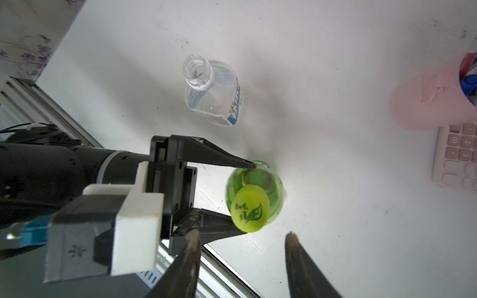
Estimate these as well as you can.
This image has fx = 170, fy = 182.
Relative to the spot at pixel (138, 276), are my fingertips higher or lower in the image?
higher
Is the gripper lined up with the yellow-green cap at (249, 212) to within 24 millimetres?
yep
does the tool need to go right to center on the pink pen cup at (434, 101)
yep
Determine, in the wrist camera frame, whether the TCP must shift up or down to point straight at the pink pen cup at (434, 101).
up
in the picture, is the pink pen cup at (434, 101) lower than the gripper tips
nope
